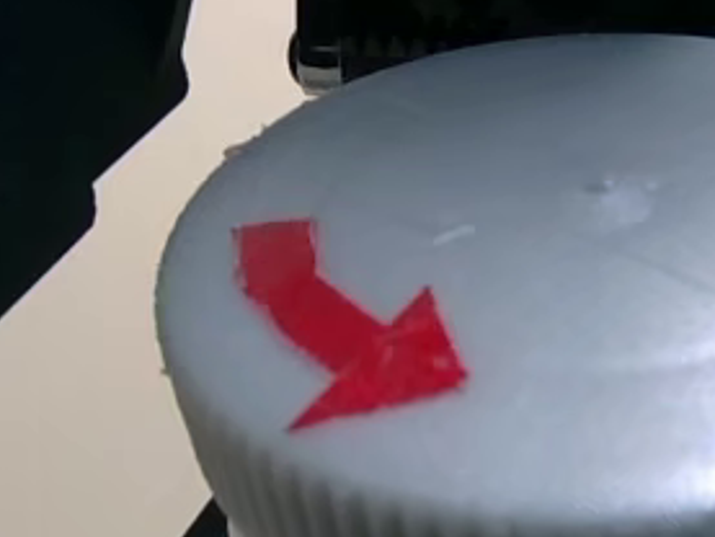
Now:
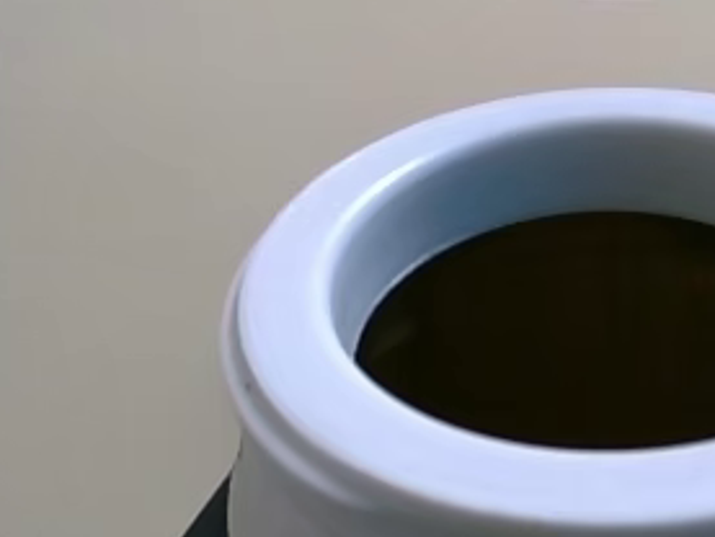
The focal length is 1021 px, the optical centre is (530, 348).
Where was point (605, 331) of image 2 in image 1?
moved
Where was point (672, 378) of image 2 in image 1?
moved
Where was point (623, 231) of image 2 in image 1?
moved
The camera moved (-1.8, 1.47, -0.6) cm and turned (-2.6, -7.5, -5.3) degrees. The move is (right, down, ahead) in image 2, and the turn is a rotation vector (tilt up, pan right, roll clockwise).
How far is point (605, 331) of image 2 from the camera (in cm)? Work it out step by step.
Match in image 1: it moved, so can't triangulate
Depth ≈ 10.3 cm
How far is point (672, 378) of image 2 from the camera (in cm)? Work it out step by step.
Match in image 1: it moved, so can't triangulate
Depth ≈ 10.4 cm
